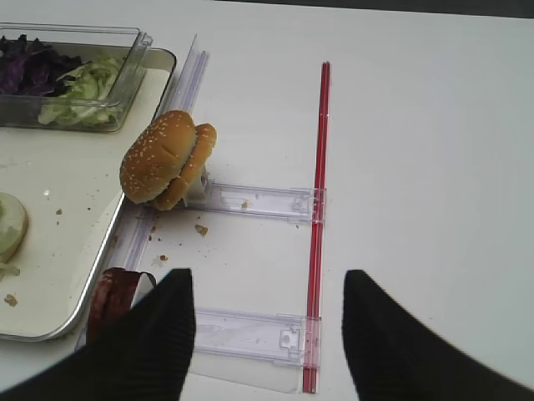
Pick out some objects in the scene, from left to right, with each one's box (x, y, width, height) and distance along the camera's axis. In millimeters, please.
- clear plastic container: [0, 23, 152, 109]; 444 mm
- metal tray: [0, 49, 177, 293]; 420 mm
- purple cabbage: [0, 35, 82, 61]; 477 mm
- pale green vegetable slice: [0, 193, 28, 87]; 379 mm
- green lettuce: [39, 55, 83, 71]; 478 mm
- clear acrylic rack: [103, 37, 223, 356]; 323 mm
- red rod: [303, 62, 27, 331]; 310 mm

